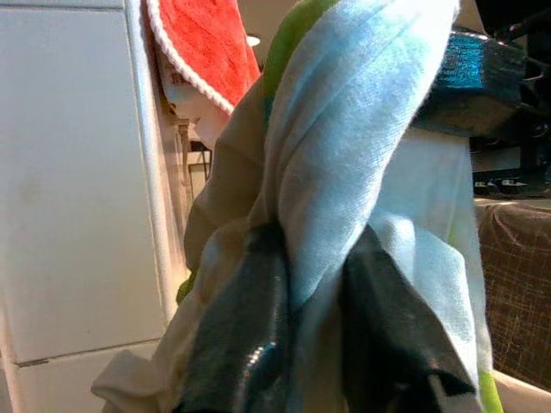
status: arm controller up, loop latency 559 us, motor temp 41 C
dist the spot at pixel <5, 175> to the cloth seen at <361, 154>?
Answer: ~32.0 cm
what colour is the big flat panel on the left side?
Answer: It's white, with a slightly bluish tint in this light.
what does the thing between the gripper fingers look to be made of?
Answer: It looks like soft fabric.
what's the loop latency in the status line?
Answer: 559 us
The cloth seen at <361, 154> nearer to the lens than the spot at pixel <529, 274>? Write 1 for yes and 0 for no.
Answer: 1
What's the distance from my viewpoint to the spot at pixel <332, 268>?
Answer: ~7.1 cm
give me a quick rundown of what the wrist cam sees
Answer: Two dark gripper fingers are up against a pale, bunched-up cloth that fills the middle of the view. There's a white panelled surface on the left and a red cloth with a white edge hanging near the top. Some dark equipment is visible on the right.
